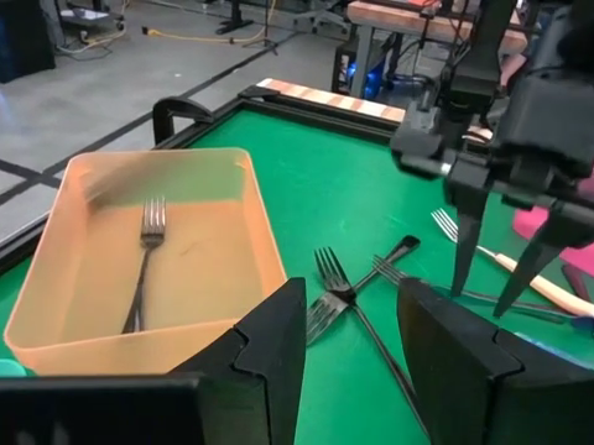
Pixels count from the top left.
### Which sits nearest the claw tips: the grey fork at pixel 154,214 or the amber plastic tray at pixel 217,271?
The amber plastic tray

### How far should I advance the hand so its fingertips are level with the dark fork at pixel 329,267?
Roughly 281 millimetres

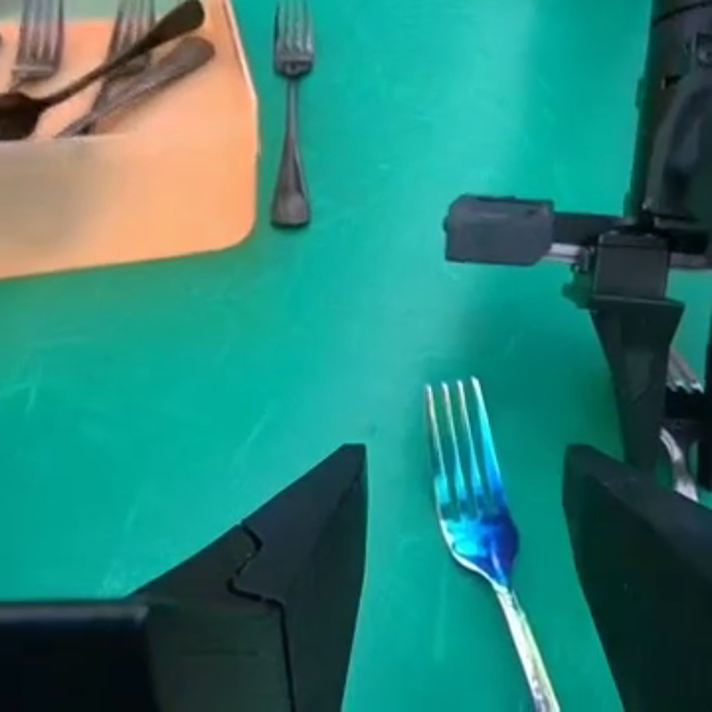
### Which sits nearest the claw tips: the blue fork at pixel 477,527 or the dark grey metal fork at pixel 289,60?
The blue fork

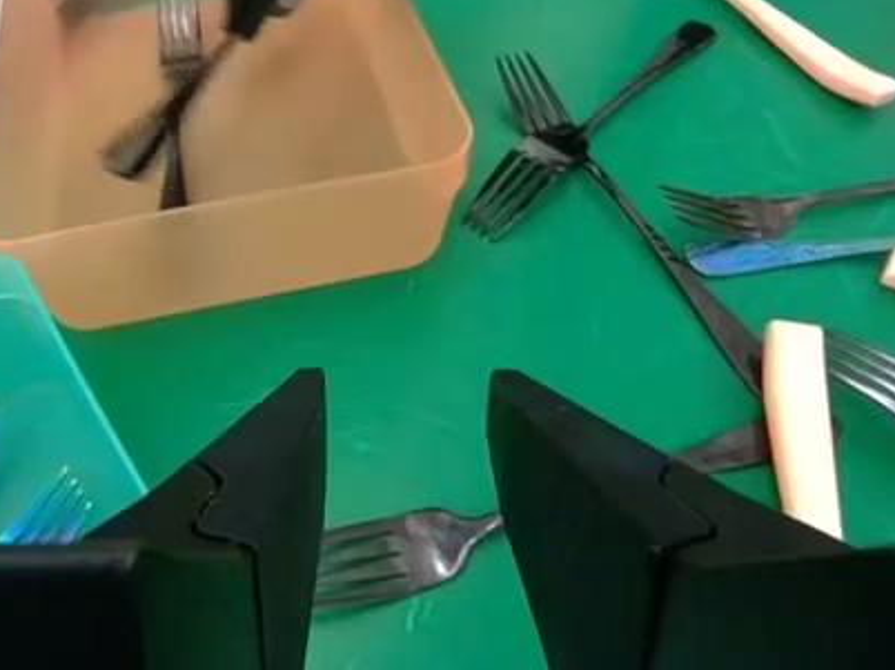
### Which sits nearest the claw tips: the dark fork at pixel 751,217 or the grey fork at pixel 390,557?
The grey fork

